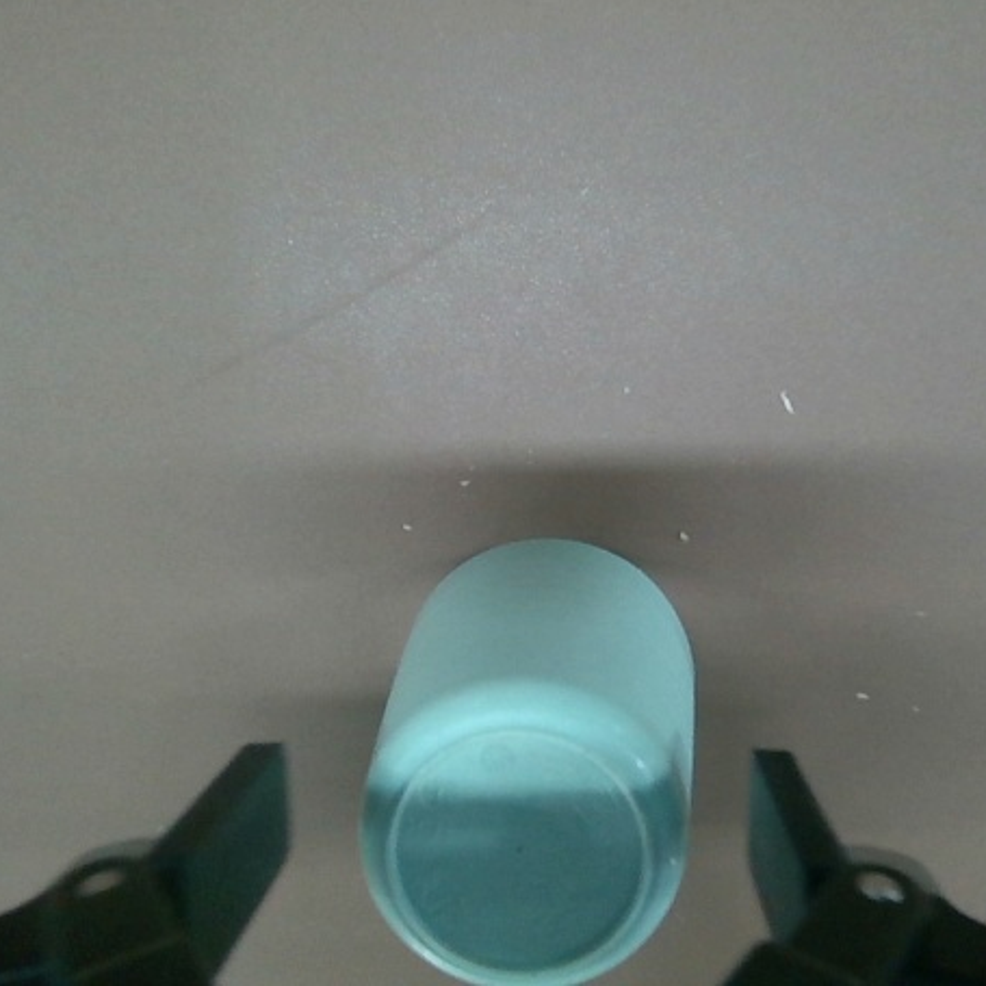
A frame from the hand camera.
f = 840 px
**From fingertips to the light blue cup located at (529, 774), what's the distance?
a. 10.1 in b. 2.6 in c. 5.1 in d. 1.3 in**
d

